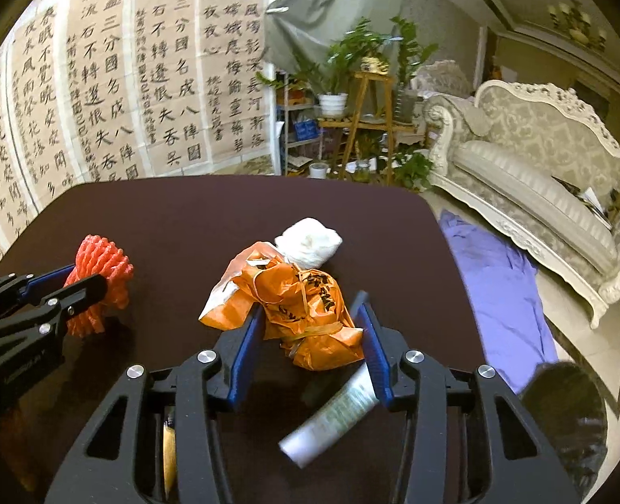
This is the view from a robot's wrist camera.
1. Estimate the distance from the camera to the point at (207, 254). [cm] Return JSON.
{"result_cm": 22.8}
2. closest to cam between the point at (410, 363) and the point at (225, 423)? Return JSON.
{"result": "point at (410, 363)"}
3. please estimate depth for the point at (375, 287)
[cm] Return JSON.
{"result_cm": 20.2}
